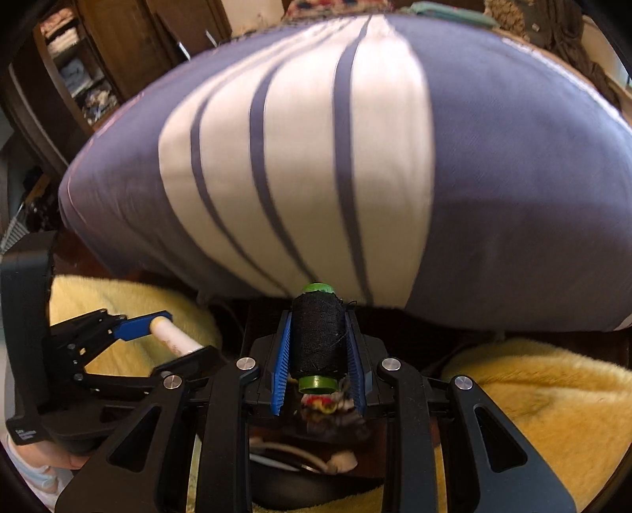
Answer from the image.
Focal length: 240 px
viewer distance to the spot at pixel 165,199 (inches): 7.1
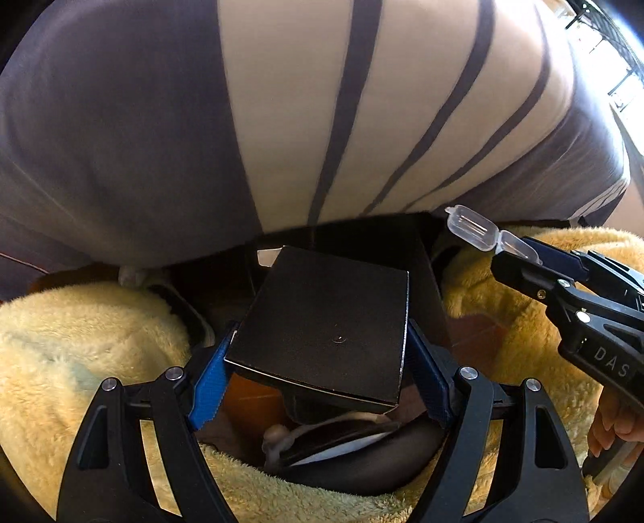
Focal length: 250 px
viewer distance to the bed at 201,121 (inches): 3.2
